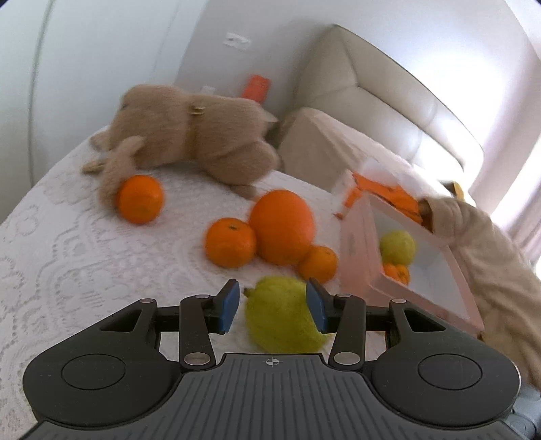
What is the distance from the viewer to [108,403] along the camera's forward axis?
1.46 inches

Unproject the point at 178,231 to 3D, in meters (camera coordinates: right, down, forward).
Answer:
(-0.091, 0.011, 0.237)

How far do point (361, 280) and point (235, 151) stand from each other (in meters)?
0.20

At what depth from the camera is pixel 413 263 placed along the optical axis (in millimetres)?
403

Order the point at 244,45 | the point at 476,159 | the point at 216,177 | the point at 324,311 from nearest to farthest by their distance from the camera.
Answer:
1. the point at 324,311
2. the point at 216,177
3. the point at 244,45
4. the point at 476,159

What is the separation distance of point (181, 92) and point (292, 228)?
0.649 feet

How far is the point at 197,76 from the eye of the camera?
1391 millimetres

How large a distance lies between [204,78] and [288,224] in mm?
1541

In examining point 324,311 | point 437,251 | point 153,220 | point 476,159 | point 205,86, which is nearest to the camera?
point 324,311

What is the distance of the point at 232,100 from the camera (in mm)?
273

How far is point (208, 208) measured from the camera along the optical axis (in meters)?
0.29

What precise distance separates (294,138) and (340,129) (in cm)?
27.0

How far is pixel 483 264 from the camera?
1.034ft

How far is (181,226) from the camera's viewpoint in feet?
0.81

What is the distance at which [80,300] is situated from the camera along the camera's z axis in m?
0.14

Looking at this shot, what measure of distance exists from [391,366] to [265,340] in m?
0.11

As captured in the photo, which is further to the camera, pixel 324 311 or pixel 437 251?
pixel 437 251

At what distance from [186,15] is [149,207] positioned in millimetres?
1306

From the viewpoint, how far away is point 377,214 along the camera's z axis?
1.248ft

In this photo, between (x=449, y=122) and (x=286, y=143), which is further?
(x=449, y=122)

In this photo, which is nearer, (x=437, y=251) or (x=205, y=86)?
(x=437, y=251)

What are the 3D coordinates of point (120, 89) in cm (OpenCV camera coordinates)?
(-54.0, -46.9, 70.9)

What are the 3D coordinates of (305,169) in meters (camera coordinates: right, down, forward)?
(0.149, -0.211, 1.047)
